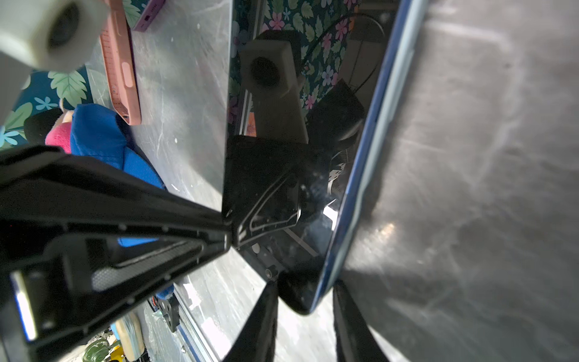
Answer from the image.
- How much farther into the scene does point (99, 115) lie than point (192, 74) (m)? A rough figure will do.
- Seen from the camera, point (99, 115) lies further off than point (192, 74) by about 0.11 metres.
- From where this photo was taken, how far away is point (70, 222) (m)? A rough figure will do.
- The camera's distance to point (70, 222) comes out to 0.07 metres.
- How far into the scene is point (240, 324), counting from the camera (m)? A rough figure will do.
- Measured from the camera, point (240, 324) is 0.18 metres away.
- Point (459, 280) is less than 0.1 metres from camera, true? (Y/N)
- Y.
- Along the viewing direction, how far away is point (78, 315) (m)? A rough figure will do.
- The camera is separated from point (78, 315) by 0.08 metres.
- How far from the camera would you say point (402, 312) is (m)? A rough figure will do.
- In camera coordinates, point (402, 312) has a depth of 0.08 metres.
